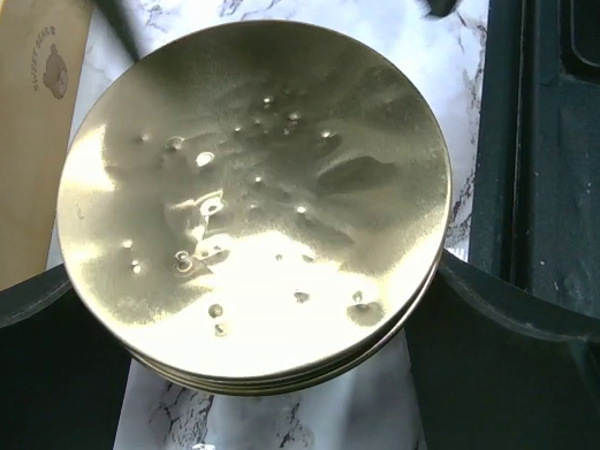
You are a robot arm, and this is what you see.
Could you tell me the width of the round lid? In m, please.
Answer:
Around 0.077 m across.
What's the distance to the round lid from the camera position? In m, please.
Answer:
The camera is 0.088 m from the round lid.
